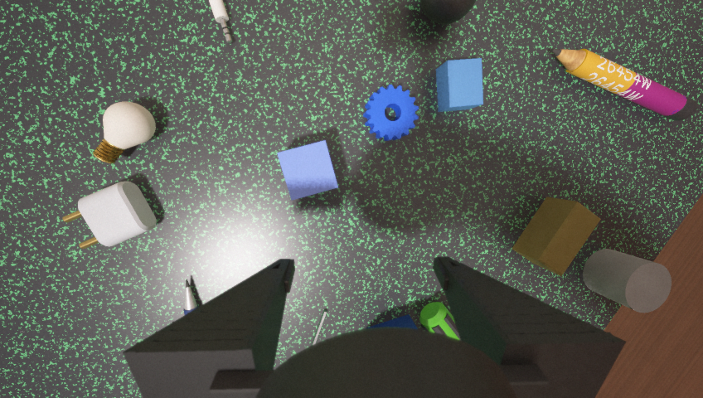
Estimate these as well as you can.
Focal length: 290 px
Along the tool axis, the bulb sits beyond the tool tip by 58 mm.
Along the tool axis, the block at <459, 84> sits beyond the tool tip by 90 mm.
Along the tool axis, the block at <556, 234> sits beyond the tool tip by 58 mm.
